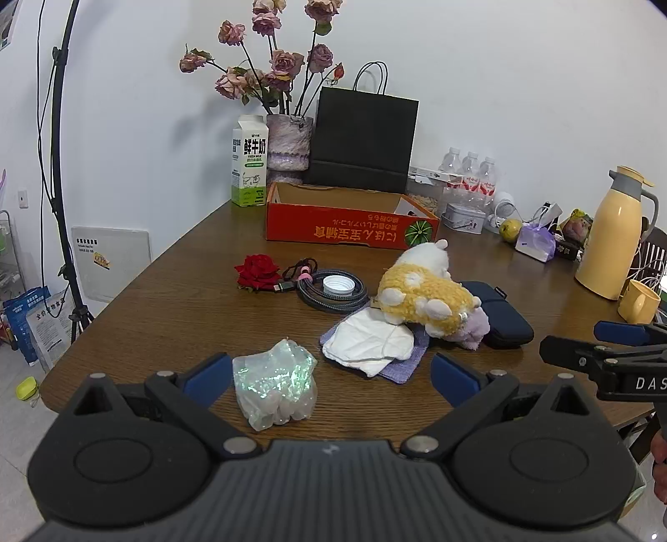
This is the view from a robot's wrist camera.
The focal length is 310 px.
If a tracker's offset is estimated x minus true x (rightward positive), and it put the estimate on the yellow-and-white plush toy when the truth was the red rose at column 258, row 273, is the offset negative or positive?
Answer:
positive
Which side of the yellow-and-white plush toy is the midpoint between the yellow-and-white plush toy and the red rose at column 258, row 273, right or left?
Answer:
left
